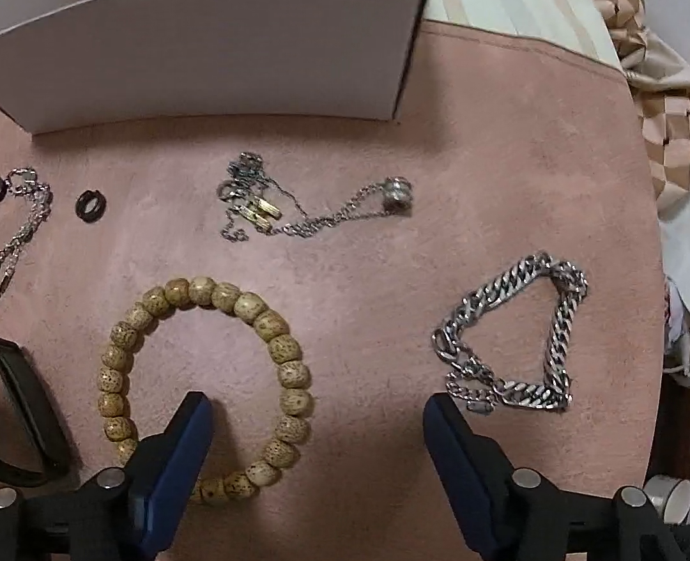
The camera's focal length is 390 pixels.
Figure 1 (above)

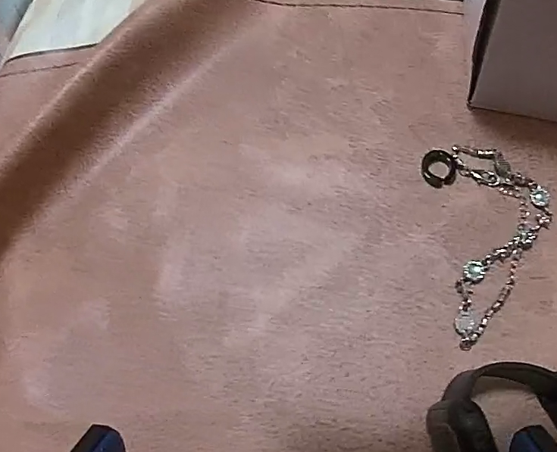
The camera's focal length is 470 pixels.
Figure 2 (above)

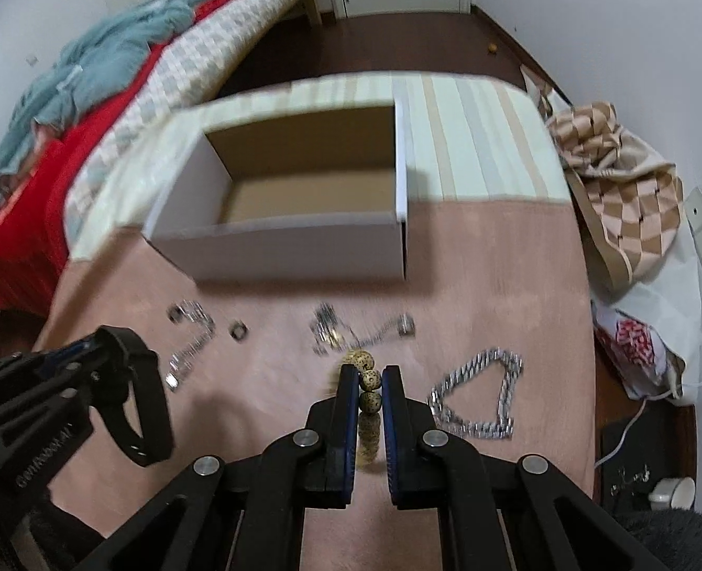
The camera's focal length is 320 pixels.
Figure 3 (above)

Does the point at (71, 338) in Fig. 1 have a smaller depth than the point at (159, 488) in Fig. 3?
Yes.
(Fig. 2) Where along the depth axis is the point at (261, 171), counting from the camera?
About 0.175 m.
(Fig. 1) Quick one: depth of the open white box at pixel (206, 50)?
About 0.111 m.
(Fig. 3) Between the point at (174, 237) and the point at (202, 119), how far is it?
About 0.289 m.
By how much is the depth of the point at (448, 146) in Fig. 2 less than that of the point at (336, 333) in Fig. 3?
0.049 m.
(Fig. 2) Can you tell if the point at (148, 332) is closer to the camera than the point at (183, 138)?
Yes.
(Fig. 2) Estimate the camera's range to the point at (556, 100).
About 0.149 m.
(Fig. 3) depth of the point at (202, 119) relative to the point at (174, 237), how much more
About 0.185 m.
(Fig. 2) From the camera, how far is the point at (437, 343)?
About 0.141 m.
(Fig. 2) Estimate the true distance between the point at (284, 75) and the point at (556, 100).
About 0.110 m.
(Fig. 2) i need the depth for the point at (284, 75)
About 0.189 m.
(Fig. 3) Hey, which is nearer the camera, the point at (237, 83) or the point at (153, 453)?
The point at (153, 453).
